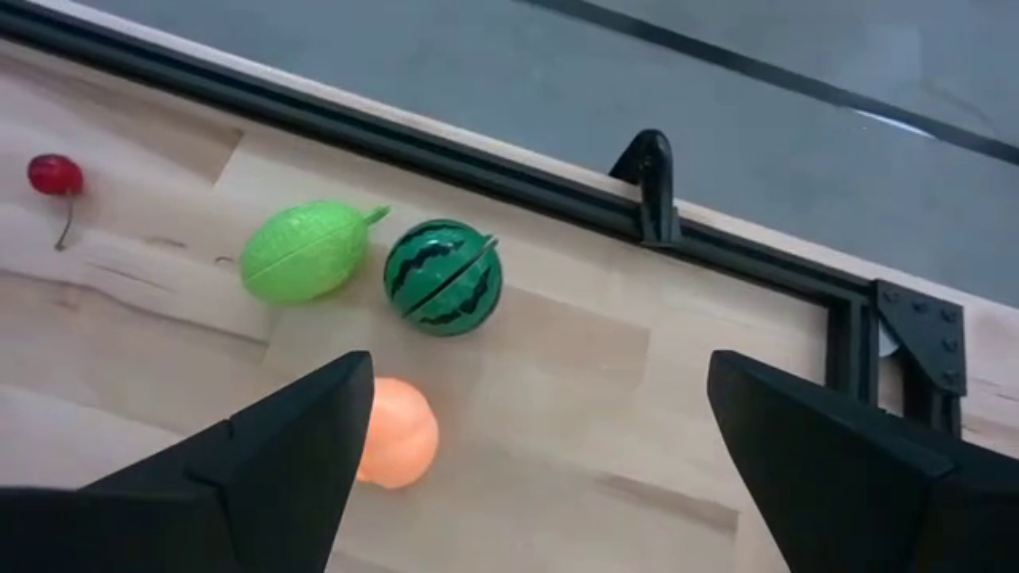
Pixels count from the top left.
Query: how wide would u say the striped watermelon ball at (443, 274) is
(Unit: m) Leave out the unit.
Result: 0.059
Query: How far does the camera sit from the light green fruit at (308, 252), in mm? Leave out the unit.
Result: 261
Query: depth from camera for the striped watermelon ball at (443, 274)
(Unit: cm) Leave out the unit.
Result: 25.0
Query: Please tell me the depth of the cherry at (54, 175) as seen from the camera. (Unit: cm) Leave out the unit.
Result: 27.9
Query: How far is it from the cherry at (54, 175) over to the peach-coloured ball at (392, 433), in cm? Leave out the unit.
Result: 23.4
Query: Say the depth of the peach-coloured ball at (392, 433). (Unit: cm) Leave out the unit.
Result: 24.1
